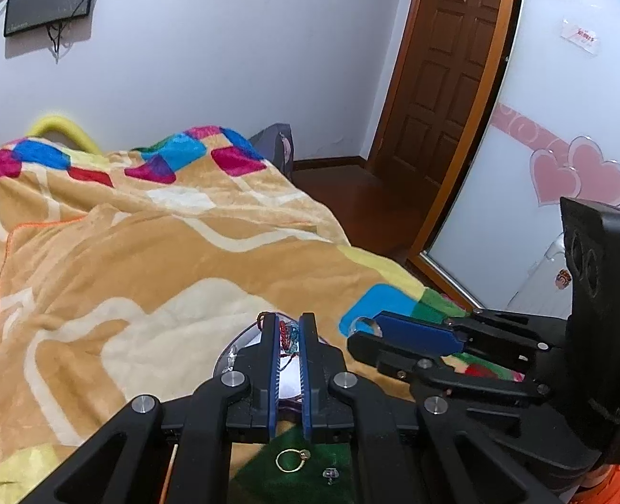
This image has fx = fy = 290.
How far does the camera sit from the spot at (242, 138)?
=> 0.719 m
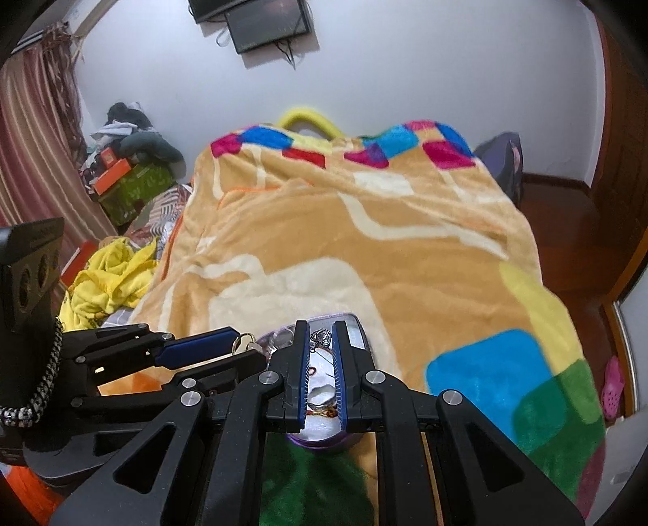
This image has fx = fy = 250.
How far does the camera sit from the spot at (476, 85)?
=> 0.844 m
